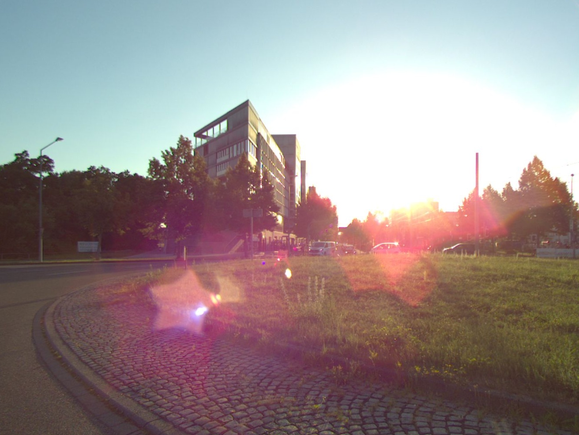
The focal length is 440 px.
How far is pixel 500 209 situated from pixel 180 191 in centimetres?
5027

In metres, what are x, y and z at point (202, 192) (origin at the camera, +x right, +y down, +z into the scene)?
(-9.07, -2.48, 46.66)

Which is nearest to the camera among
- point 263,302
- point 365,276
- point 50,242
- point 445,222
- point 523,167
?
point 263,302

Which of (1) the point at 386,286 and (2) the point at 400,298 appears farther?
(1) the point at 386,286

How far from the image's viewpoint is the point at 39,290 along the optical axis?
1435 centimetres

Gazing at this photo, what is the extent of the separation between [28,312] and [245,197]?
149ft

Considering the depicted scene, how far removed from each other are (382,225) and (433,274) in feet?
219

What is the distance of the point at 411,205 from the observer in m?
56.7

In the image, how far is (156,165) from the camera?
49.2 metres

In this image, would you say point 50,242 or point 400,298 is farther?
point 50,242

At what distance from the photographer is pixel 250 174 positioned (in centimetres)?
5675

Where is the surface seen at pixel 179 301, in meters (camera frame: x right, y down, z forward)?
(-2.23, 1.67, 9.06)

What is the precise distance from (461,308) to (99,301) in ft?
26.6

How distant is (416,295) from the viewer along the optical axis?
9154mm

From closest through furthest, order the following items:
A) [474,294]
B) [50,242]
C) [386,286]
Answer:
[474,294]
[386,286]
[50,242]

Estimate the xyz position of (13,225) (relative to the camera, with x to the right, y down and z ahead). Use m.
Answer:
(-32.45, 0.90, 53.32)

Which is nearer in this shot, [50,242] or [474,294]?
[474,294]

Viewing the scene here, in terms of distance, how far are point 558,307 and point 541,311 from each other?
0.46 meters

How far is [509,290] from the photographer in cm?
975

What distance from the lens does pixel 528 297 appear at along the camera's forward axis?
8.40 m

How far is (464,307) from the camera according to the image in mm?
7355

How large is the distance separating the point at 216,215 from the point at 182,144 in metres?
8.66

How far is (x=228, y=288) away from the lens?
11.2m
